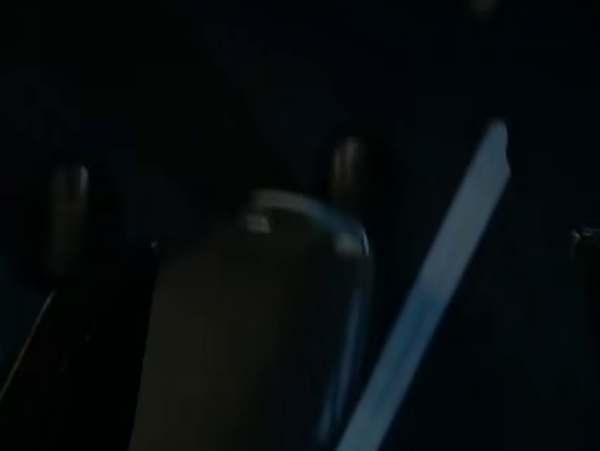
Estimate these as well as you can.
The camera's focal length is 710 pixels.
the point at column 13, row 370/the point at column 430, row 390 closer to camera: the point at column 13, row 370
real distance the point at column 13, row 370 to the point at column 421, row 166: 21.4 inches
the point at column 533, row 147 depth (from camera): 23.1 inches
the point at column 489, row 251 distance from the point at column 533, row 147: 3.8 inches
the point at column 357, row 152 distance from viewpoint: 23.8 inches
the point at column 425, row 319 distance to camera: 24.3 inches
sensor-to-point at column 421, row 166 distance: 23.6 inches
